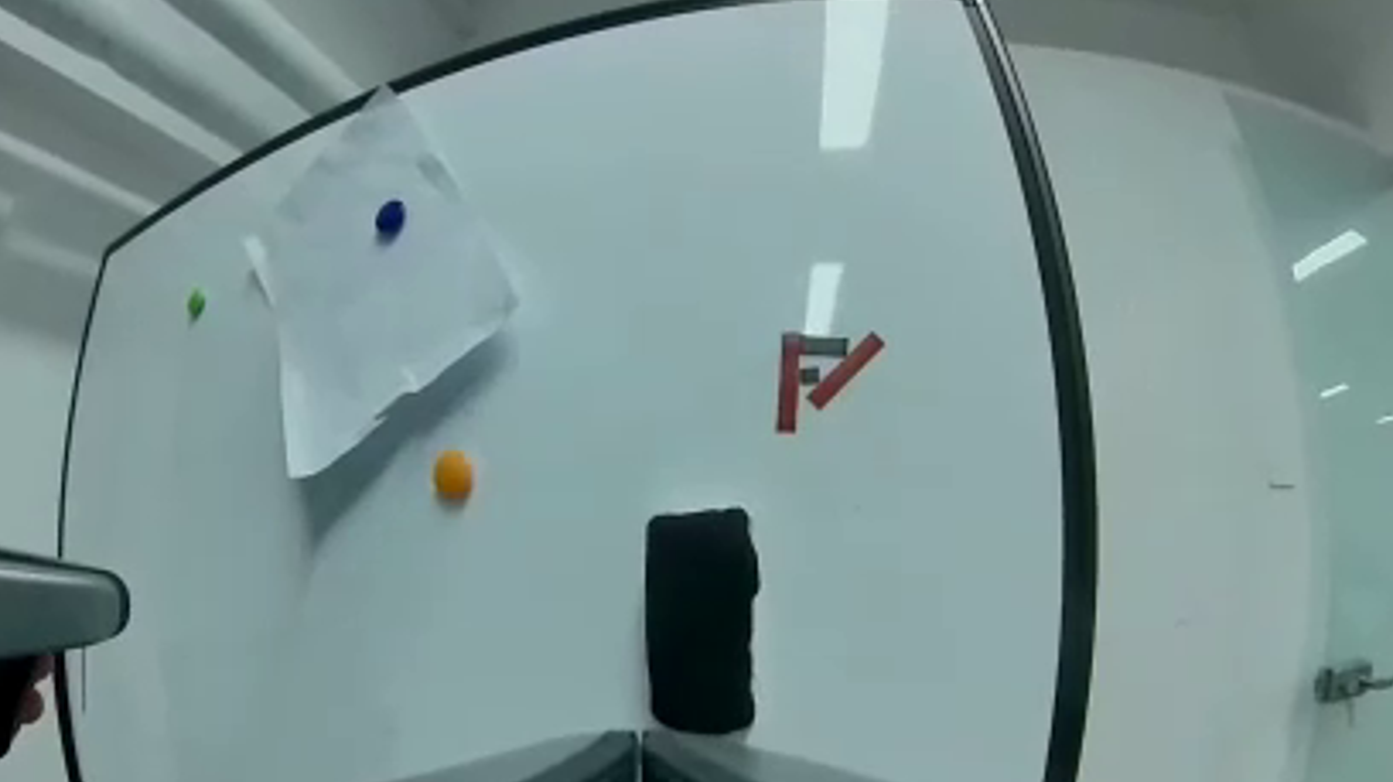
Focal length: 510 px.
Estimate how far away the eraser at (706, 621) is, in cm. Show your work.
Actual size ≈ 5.4 cm
Endpoints: (646, 621), (752, 621)
Size in pixels = 752 − 646 = 106 px
Depth = focal length × actual size ÷ size in pixels = 510 × 5.4 ÷ 106 = 26.0 cm
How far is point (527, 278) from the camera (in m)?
0.336
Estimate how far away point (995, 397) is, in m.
0.247
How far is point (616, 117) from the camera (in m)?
0.332
